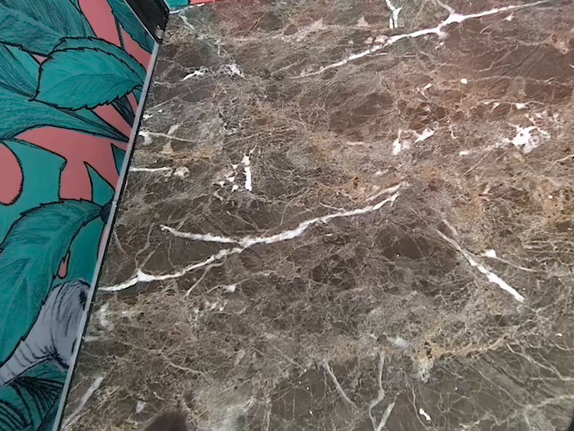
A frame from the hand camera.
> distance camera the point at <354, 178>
Roughly 361mm.
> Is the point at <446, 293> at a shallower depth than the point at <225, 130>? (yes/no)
Yes.
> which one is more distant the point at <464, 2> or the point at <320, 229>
The point at <464, 2>.
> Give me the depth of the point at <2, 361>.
Roughly 371mm.
